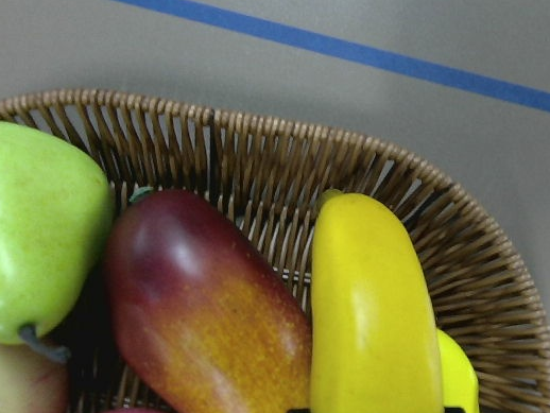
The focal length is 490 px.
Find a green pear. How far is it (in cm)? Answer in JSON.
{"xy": [51, 194], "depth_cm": 18.2}
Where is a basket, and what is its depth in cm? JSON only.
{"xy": [263, 168], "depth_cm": 22.6}
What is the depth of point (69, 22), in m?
0.252
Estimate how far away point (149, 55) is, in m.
0.252
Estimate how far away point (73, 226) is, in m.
0.183
